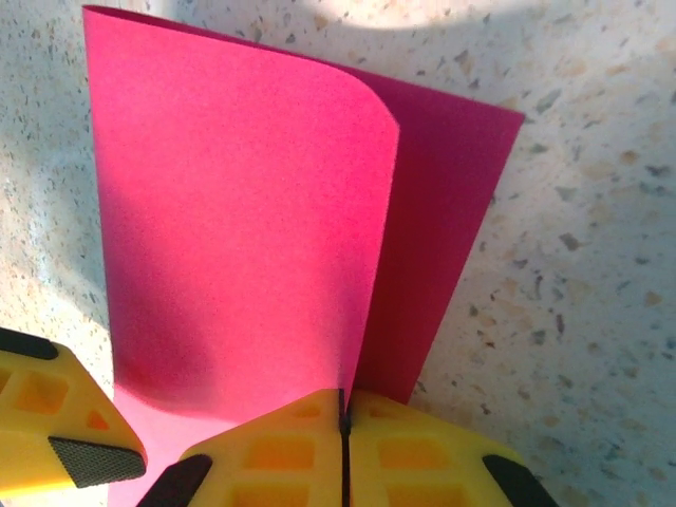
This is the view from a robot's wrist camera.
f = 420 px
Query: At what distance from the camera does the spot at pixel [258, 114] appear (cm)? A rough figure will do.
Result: The depth is 9 cm.
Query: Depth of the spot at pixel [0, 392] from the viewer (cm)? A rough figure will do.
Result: Close to 10 cm.
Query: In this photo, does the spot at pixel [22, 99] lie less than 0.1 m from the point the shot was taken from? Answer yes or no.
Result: No
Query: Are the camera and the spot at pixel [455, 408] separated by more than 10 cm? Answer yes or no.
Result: No
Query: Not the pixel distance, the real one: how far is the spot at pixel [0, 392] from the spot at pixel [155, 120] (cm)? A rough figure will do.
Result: Best guess: 8 cm.
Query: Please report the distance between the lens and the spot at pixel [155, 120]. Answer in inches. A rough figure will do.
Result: Around 4 in.
